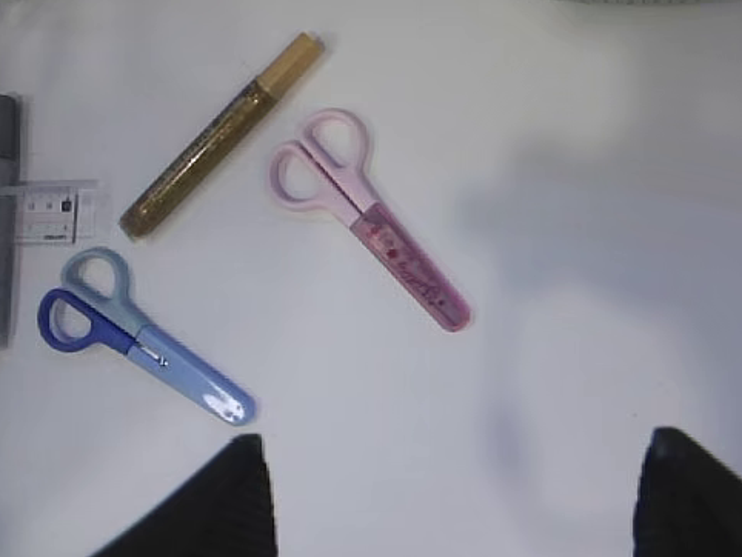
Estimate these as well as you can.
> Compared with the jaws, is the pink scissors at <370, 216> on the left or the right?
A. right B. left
B
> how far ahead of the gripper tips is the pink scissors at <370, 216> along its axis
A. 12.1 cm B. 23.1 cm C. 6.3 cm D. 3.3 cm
B
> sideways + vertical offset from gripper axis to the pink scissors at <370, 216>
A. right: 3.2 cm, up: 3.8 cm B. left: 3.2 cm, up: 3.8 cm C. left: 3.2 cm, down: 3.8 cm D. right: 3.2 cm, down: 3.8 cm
C
